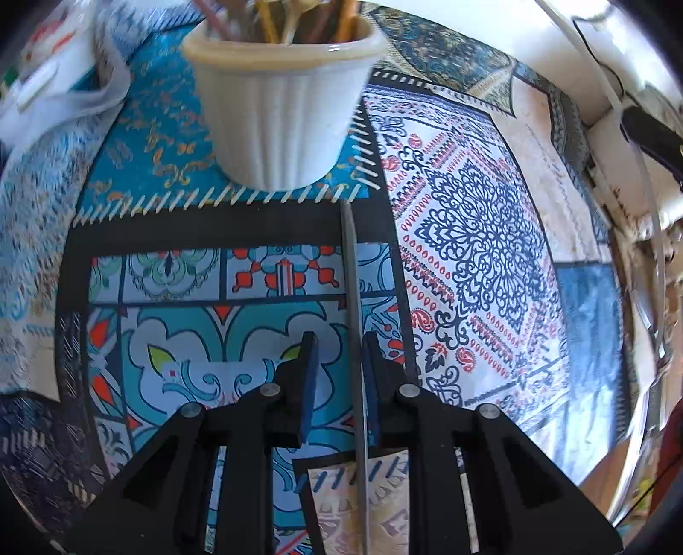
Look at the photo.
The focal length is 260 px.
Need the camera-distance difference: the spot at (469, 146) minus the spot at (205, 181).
Seen from the camera, the spot at (469, 146) lies further off than the spot at (205, 181) by about 6.4 cm.
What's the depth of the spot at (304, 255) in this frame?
Measured from the camera, the spot at (304, 255) is 14.0 cm away.
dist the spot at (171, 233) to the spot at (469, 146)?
The straight-line distance between the spot at (171, 233) and the spot at (469, 146) is 25.0 cm.
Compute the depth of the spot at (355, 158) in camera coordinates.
From the viewpoint of this photo, the spot at (355, 158) is 16.7 cm away.
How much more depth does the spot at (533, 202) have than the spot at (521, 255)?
Subtracting the depth of the spot at (521, 255) from that of the spot at (533, 202) gives 2.8 cm.
